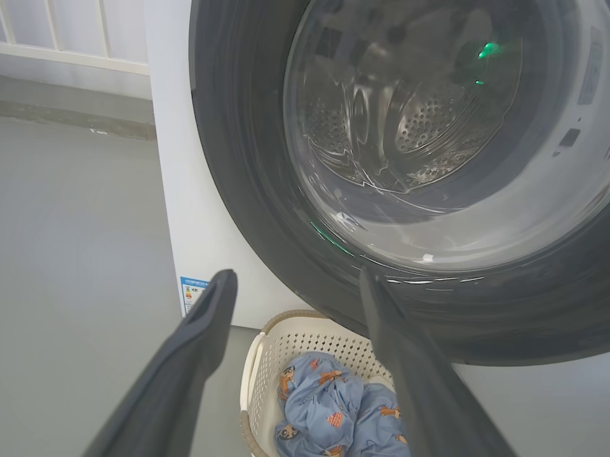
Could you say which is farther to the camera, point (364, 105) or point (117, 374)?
point (117, 374)

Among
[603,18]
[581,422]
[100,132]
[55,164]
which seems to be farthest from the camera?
[100,132]

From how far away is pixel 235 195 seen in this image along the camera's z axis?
0.380 metres

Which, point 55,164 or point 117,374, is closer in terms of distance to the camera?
point 117,374

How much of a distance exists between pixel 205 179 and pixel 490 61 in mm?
358

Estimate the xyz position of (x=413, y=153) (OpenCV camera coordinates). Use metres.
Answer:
(0.144, -0.100, 0.421)

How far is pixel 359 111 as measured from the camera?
1.285 ft

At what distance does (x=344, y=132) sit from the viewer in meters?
0.404

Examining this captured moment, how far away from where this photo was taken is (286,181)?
1.253 feet

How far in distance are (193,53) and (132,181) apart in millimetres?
791

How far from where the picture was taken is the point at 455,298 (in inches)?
16.64

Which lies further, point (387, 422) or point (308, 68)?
point (387, 422)

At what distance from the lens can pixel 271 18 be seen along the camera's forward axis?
286 mm

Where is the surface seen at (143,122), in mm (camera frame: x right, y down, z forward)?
(-589, -385, 1140)

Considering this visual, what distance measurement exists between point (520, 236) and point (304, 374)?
1.209ft

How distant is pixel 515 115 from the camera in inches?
14.15

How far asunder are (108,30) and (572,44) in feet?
4.218

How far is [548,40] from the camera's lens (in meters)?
0.302

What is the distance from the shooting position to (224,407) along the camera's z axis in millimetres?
503

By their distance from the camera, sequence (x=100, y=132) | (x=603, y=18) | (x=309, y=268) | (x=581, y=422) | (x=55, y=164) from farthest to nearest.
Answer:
(x=100, y=132), (x=55, y=164), (x=581, y=422), (x=309, y=268), (x=603, y=18)

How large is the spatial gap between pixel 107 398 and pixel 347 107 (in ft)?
1.822

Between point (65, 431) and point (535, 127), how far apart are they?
2.419 feet

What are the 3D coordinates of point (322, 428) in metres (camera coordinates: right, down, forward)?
(0.023, 0.271, 0.430)
